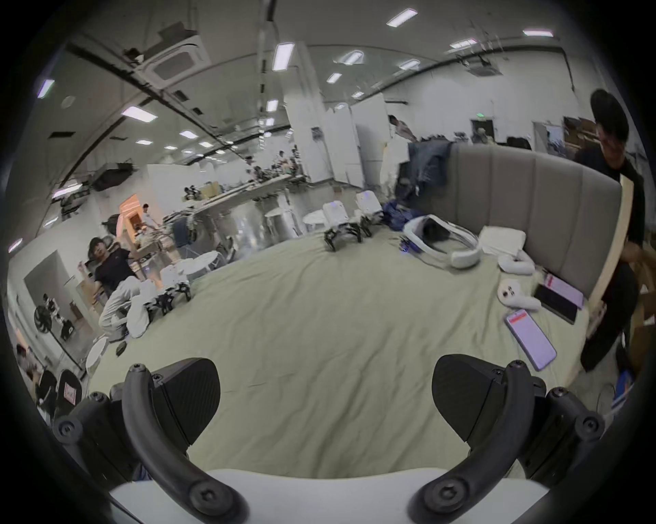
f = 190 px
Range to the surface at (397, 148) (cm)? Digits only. 82.8
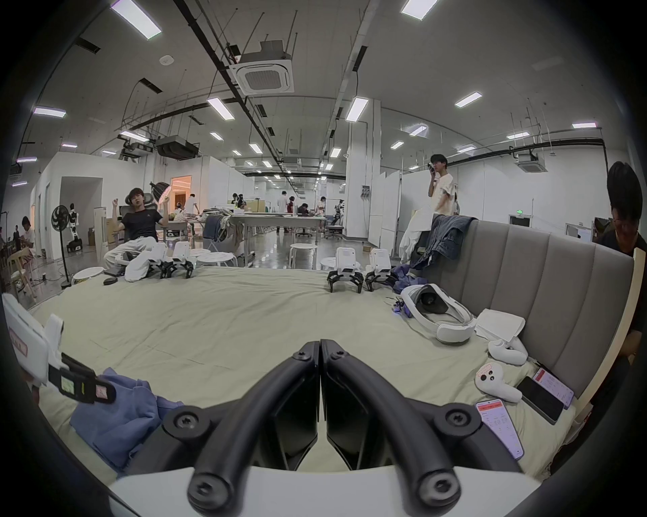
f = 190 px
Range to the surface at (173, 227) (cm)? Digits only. 206.8
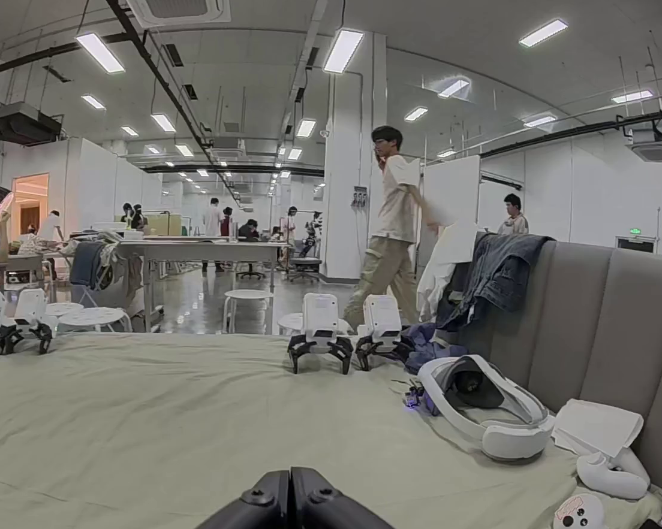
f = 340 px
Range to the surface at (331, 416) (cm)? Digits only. 56.5
